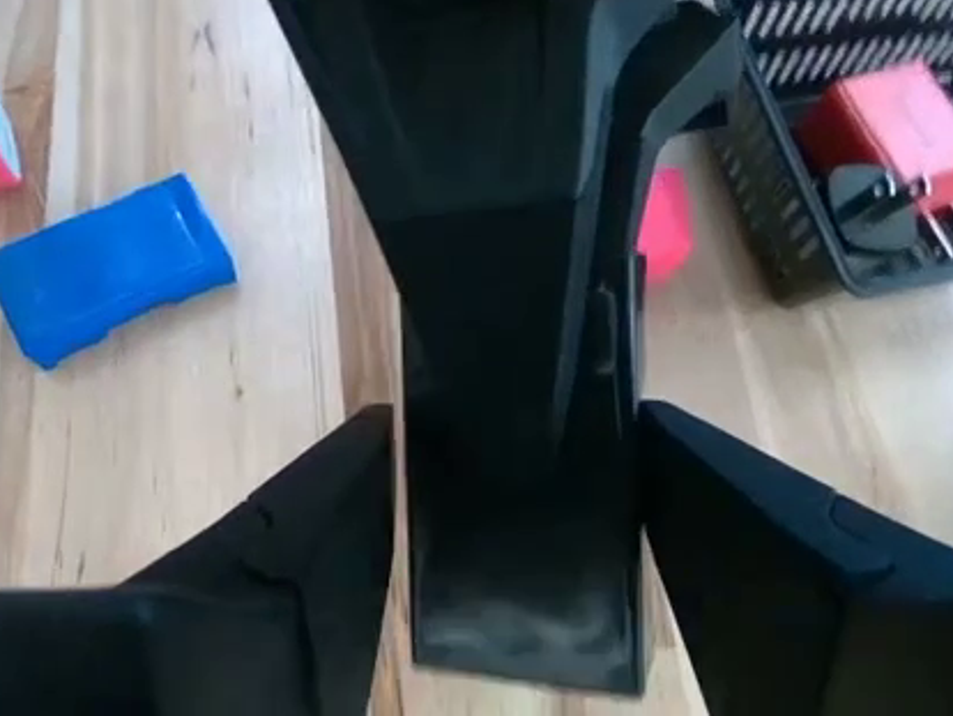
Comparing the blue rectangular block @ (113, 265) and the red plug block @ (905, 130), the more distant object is the red plug block.
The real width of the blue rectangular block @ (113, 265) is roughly 3.5 cm.
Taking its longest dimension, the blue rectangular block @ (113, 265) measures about 6.2 cm.
